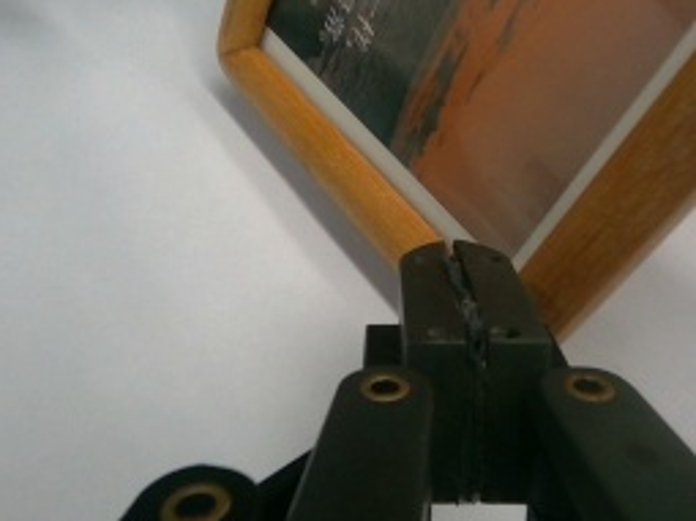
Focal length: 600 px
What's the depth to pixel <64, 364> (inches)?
5.4 in from the camera.

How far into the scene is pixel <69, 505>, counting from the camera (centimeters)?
I'd say 12.1 cm.

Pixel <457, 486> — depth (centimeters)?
Roughly 7.5 cm.

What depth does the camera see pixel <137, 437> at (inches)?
The depth is 5.0 in.

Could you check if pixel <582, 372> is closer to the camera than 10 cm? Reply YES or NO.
YES

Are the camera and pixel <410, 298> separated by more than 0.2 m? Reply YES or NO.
NO

